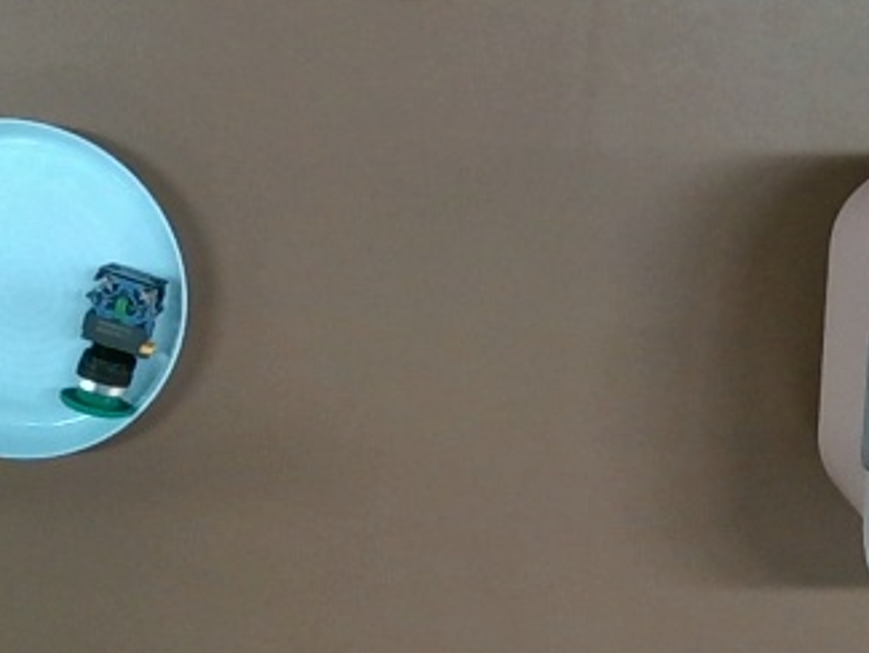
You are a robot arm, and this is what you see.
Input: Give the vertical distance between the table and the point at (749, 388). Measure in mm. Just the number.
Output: 0
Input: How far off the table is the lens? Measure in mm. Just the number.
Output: 575
